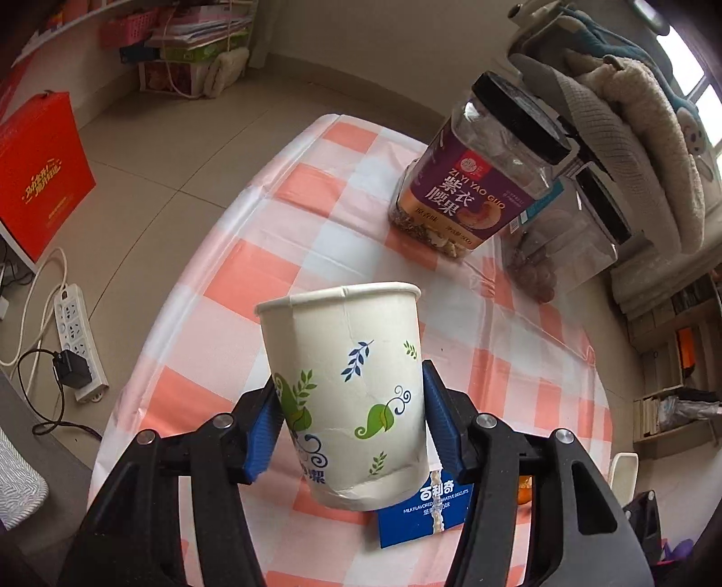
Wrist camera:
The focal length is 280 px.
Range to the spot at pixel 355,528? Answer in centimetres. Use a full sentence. Along the camera's viewing axis, the spot at pixel 355,528 is 14.6 centimetres out.
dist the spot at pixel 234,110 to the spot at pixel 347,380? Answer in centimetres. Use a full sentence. The straight-line distance between the spot at pixel 234,110 and the spot at pixel 347,380 is 92.7 centimetres.
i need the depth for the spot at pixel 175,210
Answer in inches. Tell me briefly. The spot at pixel 175,210 sits 18.8 inches from the camera.
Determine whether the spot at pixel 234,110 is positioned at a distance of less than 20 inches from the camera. nope
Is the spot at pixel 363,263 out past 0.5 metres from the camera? nope
